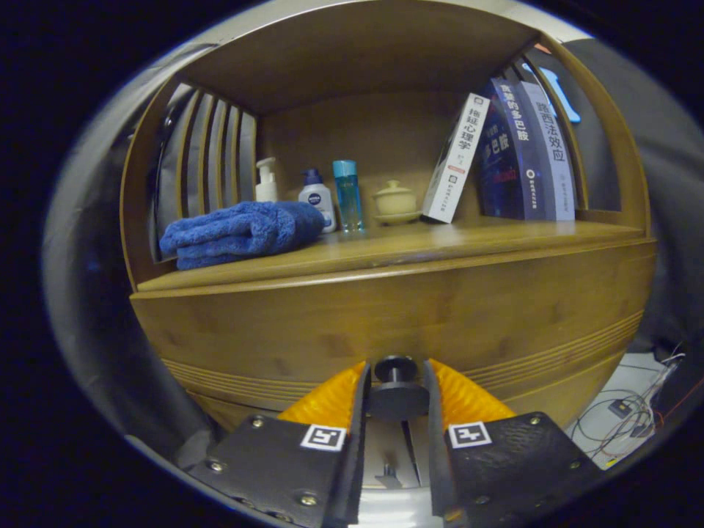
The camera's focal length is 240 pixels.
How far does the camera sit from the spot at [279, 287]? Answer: 14 cm
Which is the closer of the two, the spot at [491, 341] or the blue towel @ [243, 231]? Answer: the spot at [491, 341]
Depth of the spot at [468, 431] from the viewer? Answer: 5 cm
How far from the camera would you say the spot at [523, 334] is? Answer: 13 cm
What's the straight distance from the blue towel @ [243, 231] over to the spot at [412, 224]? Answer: 25 cm
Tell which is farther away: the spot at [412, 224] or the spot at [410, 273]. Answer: the spot at [412, 224]
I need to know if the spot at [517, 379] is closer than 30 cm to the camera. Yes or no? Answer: yes
